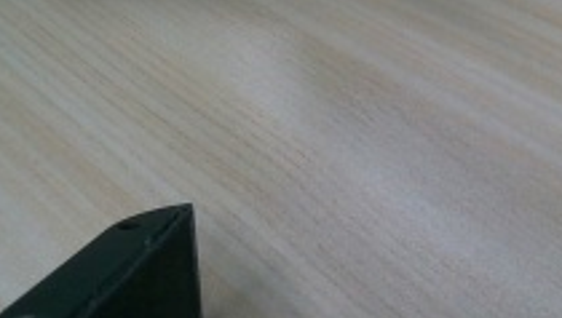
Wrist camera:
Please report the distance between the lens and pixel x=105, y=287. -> 7cm
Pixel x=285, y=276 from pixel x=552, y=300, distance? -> 5cm
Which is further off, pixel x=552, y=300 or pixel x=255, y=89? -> pixel x=255, y=89
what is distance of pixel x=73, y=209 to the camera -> 12cm
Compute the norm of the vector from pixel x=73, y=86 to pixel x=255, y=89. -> 4cm
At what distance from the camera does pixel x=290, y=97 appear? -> 13cm
